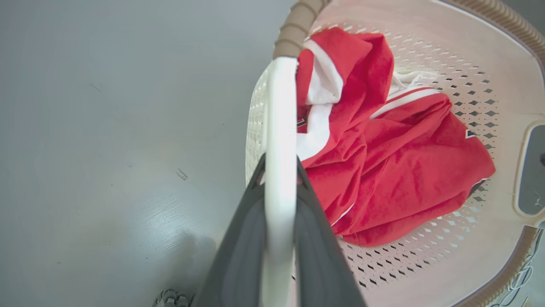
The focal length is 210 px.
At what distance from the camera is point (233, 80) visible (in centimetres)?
30.4

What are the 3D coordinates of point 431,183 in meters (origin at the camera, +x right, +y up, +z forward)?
(0.158, -0.035, 0.202)

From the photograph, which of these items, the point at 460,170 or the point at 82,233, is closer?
the point at 460,170

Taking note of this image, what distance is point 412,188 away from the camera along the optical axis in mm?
205

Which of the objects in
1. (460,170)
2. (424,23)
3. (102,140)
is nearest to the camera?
(424,23)

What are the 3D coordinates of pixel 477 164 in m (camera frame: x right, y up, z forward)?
(0.203, -0.017, 0.198)

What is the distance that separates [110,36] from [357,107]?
0.994ft

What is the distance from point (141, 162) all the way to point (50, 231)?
0.14 m

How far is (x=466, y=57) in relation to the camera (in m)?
0.18

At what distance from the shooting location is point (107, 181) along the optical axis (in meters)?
0.27

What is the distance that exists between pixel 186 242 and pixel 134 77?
24.1 cm

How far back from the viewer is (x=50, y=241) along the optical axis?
10.07 inches

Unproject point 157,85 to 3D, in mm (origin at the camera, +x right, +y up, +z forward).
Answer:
(-150, 82, 276)

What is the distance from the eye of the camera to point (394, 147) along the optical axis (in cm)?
20.4

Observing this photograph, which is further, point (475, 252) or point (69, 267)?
point (69, 267)

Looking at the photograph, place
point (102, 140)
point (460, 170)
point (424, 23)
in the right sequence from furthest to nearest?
point (102, 140), point (460, 170), point (424, 23)

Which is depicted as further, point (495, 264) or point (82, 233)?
point (82, 233)

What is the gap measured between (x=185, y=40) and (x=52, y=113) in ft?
0.61

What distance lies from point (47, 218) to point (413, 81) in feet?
1.52

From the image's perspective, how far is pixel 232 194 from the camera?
12.76 inches

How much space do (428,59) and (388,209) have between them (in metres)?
0.15

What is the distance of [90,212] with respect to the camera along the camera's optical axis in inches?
10.51

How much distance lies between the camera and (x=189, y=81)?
28.7 cm
